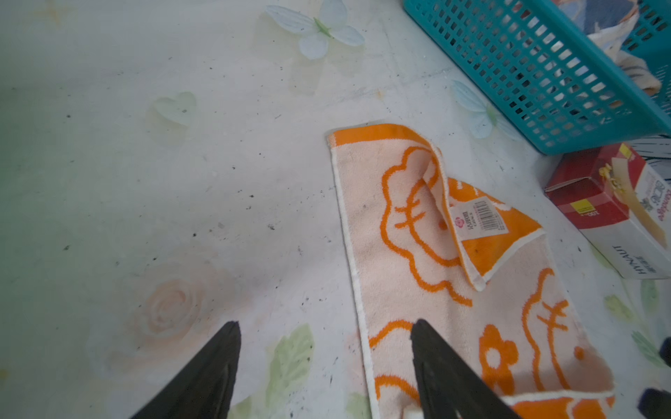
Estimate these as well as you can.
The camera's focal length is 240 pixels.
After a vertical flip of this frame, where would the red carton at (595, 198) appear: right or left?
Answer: Right
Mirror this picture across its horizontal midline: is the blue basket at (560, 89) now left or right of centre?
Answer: Right
